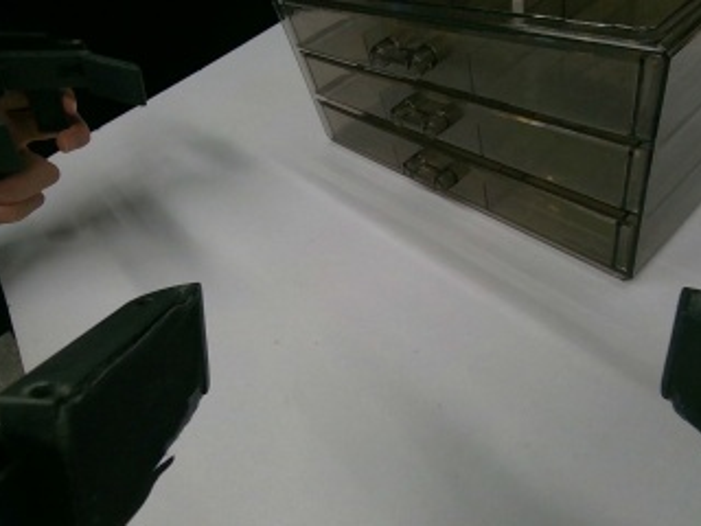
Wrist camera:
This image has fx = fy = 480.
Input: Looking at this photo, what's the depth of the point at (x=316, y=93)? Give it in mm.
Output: around 329 mm
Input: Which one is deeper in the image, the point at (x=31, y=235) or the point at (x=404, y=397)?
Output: the point at (x=31, y=235)
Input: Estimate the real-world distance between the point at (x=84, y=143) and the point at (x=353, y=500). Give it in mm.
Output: around 292 mm
